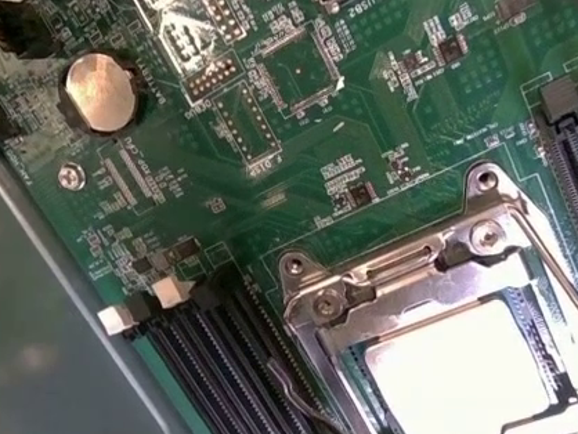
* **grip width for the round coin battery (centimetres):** 2.1
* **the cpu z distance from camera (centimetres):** 15.4
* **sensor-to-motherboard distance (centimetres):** 14.2
